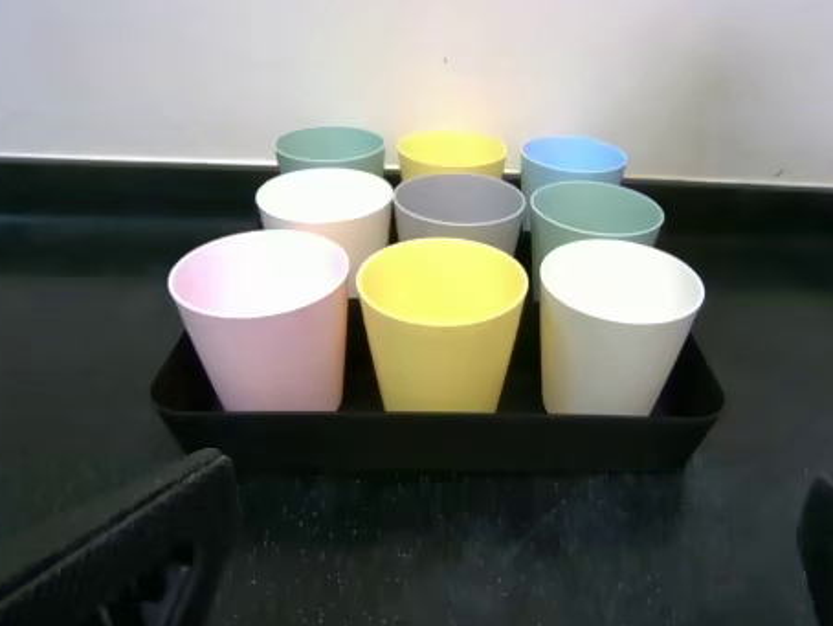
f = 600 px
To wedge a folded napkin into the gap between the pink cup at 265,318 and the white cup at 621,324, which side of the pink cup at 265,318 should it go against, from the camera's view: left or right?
Right
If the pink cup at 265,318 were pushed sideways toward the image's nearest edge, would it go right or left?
Left
